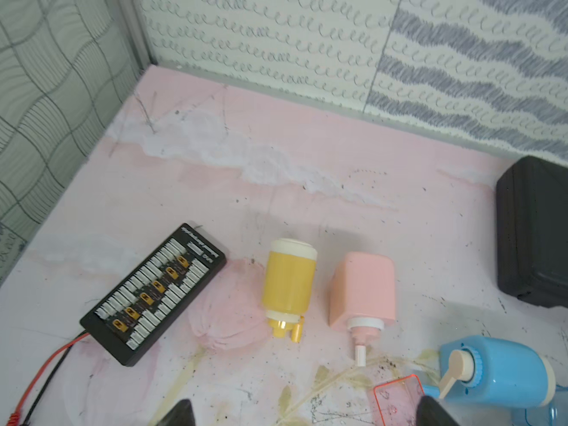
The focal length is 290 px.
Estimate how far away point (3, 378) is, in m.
0.277
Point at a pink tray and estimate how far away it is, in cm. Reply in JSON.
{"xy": [397, 415], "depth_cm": 30.6}
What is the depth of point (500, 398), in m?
0.254
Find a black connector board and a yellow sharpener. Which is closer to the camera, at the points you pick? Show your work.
Black connector board: pixel (153, 290), depth ≈ 31.2 cm
Yellow sharpener: pixel (287, 281), depth ≈ 26.4 cm
Depths: 26.4 < 31.2
Closer: yellow sharpener
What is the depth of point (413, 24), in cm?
39.3
